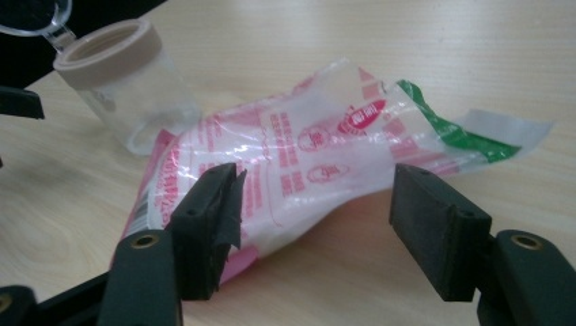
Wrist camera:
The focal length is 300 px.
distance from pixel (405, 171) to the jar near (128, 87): 21.3 centimeters
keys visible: no
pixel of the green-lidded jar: not found
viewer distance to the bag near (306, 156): 15.9 centimeters
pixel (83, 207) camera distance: 24.3 centimeters
